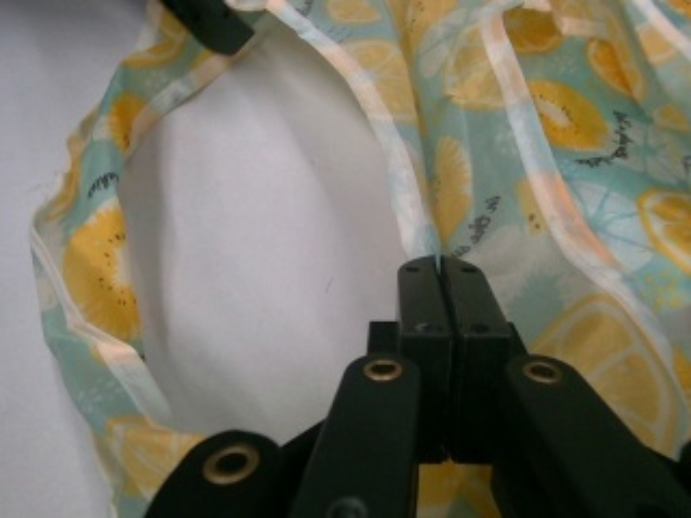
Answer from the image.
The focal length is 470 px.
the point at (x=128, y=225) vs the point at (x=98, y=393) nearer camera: point at (x=98, y=393)
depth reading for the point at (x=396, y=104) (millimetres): 155
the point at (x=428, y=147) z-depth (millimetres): 176
